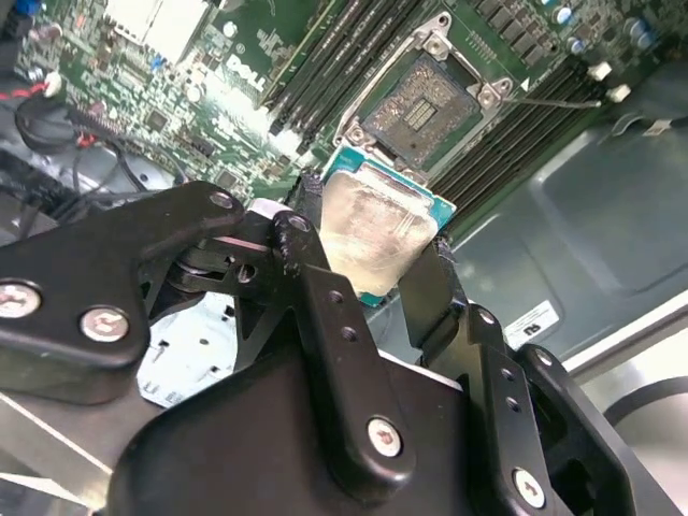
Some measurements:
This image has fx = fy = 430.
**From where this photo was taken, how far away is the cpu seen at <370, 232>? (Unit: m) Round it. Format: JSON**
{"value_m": 0.15}

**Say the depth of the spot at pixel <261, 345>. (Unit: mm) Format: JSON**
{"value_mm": 96}

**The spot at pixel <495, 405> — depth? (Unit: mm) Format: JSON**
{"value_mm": 82}

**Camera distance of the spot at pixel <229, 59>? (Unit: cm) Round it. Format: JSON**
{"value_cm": 26}

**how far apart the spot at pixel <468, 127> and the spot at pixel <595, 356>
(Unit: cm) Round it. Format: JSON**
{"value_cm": 16}

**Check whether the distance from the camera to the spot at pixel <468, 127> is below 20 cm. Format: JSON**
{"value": false}

